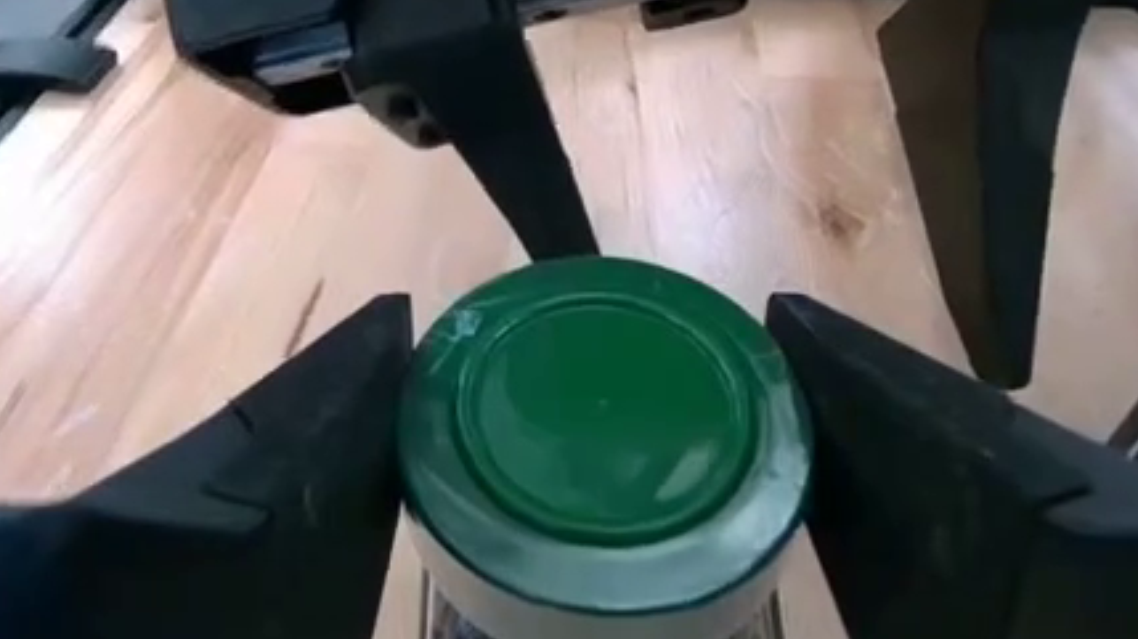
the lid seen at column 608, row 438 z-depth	8 centimeters.
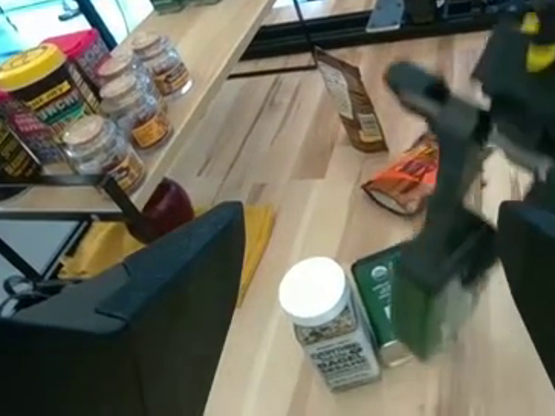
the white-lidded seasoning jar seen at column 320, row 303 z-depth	31 centimeters.
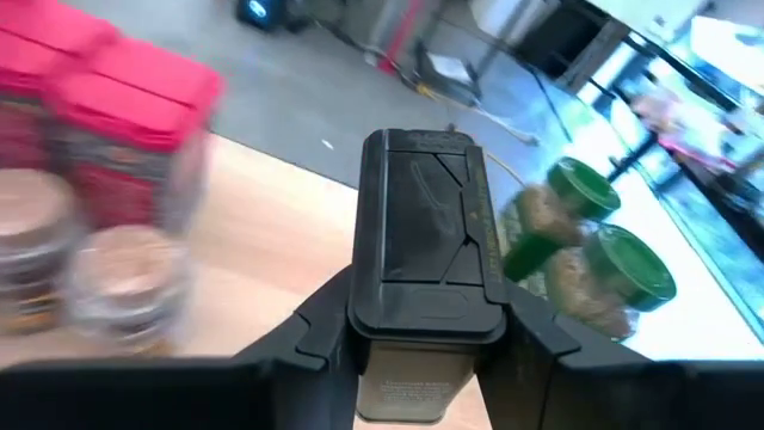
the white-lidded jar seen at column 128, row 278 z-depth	13 centimeters.
